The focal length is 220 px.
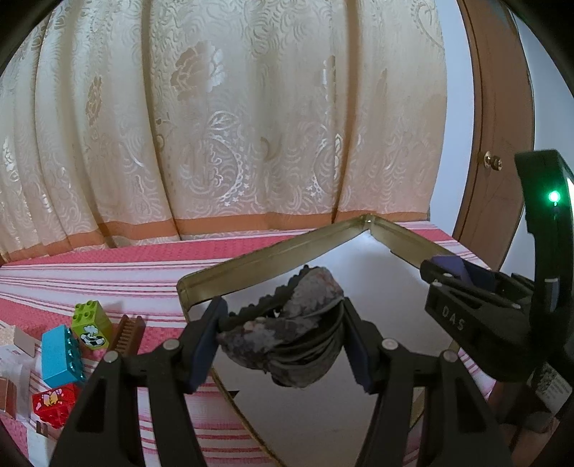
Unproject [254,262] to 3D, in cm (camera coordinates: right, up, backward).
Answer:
(-2.7, -1.7, -22.3)

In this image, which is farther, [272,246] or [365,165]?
[365,165]

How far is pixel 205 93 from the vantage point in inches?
9.02

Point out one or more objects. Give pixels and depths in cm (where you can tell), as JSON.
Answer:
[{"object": "red brick", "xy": [54, 402]}, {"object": "green brick", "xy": [90, 323]}, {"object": "cream curtain", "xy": [215, 126], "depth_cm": 25.8}, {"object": "red-and-white striped cloth", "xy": [107, 272], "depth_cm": 25.2}, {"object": "blue brick", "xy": [61, 354]}, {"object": "gold-rimmed tin tray", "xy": [251, 258], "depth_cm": 21.9}]

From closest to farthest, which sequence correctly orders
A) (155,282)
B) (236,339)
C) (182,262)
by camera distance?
(236,339) < (155,282) < (182,262)

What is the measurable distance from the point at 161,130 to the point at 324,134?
0.792 ft

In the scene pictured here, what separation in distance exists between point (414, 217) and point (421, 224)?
2.3cm

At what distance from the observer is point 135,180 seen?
10.37 inches

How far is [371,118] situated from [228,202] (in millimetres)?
260

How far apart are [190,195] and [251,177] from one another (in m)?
0.098

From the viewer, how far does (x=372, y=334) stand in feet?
0.264

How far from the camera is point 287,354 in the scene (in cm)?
8.2

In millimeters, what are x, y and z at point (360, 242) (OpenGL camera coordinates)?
(118, 4, -312)

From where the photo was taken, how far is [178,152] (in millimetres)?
274

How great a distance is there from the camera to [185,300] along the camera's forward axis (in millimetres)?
175

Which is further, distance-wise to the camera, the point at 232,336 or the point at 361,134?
the point at 361,134

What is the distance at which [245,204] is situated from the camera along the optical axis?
1.103ft

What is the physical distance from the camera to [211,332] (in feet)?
0.284
